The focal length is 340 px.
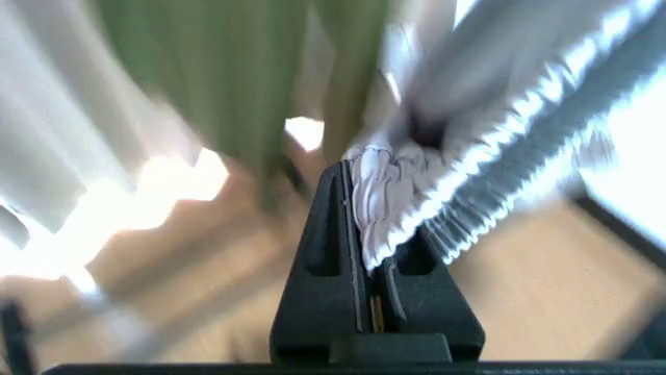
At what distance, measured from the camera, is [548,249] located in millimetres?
963

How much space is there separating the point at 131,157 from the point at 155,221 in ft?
0.63

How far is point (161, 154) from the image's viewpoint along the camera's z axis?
34.23 inches

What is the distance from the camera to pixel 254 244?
0.91 m

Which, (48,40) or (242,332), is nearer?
(48,40)

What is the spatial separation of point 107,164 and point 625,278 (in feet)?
4.57

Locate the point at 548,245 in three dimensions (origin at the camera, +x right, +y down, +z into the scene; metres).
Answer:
(0.638, 0.164, 0.972)

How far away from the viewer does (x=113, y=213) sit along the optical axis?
35.52 inches

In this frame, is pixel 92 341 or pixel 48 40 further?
pixel 92 341

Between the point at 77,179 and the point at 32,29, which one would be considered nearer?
the point at 32,29

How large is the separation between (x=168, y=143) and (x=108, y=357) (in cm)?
50.4

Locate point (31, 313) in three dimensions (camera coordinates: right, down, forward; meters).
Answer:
(-0.665, 0.279, 0.752)

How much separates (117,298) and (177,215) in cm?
24.4

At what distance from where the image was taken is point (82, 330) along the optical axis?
2.445ft

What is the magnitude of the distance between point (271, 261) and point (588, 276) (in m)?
0.88

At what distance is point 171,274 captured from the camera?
836mm

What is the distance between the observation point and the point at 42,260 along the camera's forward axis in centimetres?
81.3

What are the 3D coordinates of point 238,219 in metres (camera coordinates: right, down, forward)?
(-0.250, 0.085, 0.941)

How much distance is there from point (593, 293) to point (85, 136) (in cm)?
129.4

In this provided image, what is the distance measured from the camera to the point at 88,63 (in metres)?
0.61

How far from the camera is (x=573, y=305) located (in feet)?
2.87
